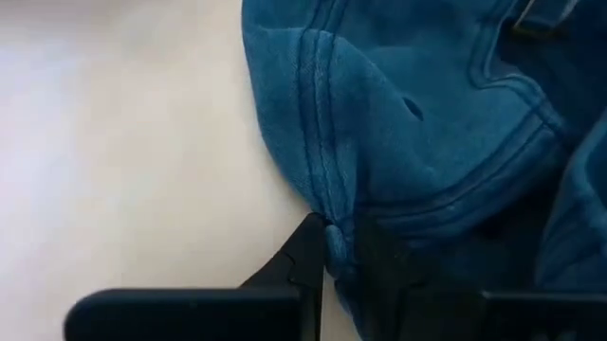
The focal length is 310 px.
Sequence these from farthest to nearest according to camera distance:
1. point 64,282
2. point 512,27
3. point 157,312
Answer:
point 512,27 → point 64,282 → point 157,312

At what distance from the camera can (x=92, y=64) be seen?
0.12 m

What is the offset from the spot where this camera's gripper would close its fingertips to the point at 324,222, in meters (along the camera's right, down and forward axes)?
(-0.004, -0.003, -0.011)

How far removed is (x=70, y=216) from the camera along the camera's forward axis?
0.345 feet

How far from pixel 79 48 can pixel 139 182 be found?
0.06 metres

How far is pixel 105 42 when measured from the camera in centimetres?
12.2

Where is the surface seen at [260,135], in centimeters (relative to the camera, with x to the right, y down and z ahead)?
(-1.6, -1.3, 11.4)

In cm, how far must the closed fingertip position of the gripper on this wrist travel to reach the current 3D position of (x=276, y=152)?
3.3

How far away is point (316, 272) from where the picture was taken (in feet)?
0.21

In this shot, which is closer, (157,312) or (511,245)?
(157,312)

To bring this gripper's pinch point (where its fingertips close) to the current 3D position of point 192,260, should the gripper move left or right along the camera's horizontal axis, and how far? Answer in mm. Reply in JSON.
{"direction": "left", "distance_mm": 48}

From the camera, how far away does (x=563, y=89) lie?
123 millimetres

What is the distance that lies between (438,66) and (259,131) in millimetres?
78

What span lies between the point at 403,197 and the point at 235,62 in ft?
0.27

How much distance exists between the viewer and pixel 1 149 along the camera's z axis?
110mm

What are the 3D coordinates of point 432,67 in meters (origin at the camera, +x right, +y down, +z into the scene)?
(0.053, -0.043, 0.126)

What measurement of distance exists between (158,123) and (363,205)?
0.08 m

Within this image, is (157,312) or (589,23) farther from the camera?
(589,23)

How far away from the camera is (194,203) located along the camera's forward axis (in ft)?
0.35

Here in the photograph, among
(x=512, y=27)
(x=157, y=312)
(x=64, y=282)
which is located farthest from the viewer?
(x=512, y=27)

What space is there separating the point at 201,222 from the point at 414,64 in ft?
0.34

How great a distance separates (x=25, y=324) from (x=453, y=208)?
14.3 centimetres

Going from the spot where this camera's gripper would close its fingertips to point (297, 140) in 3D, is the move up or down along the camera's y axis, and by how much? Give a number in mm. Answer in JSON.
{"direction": "up", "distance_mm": 30}

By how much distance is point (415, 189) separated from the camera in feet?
0.34

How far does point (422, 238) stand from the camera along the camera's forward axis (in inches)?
4.05

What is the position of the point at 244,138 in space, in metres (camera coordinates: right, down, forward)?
(-0.022, -0.012, 0.114)
